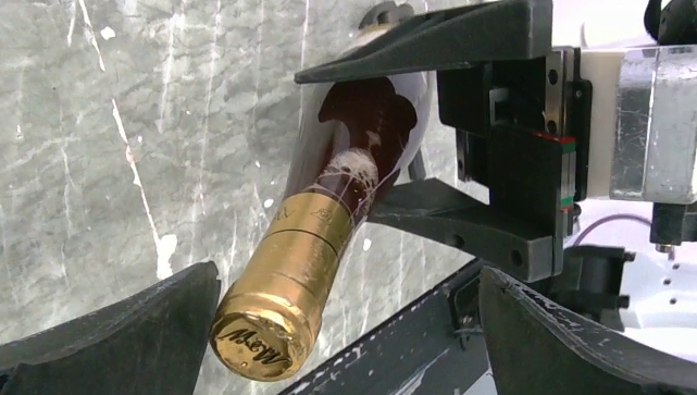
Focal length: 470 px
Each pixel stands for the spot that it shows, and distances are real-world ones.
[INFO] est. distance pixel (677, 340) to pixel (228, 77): 44.2 centimeters
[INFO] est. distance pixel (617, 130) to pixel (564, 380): 8.7 centimeters
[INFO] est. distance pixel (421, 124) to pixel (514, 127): 6.0 centimeters
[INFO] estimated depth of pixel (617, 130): 13.7 centimeters
